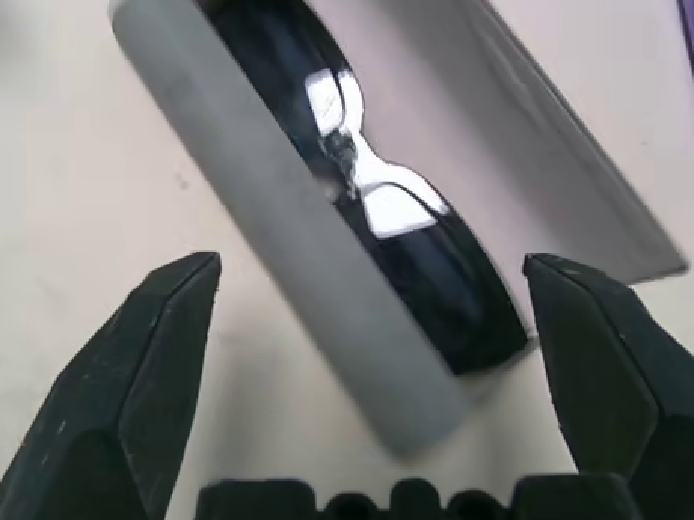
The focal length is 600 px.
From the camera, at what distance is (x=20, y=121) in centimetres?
17.0

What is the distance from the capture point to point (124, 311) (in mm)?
96

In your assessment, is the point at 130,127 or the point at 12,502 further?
the point at 130,127

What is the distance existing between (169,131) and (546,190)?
11.9 cm

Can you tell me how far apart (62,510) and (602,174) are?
15.2 centimetres

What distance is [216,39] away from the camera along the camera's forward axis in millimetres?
166

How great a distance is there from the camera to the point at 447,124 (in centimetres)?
20.3

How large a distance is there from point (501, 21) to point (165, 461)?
140 millimetres

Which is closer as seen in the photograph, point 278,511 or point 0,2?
point 278,511

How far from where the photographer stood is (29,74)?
175 mm

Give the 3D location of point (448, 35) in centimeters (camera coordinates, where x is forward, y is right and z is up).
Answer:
(18.0, 3.1, 6.8)

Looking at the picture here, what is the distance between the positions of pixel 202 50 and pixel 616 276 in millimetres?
139

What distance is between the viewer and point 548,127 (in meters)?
0.172

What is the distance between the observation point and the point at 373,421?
0.172m

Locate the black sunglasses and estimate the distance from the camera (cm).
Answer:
(377, 207), 17.0 cm

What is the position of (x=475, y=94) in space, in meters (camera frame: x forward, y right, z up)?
(0.187, 0.040, 0.052)

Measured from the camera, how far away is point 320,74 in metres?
0.176
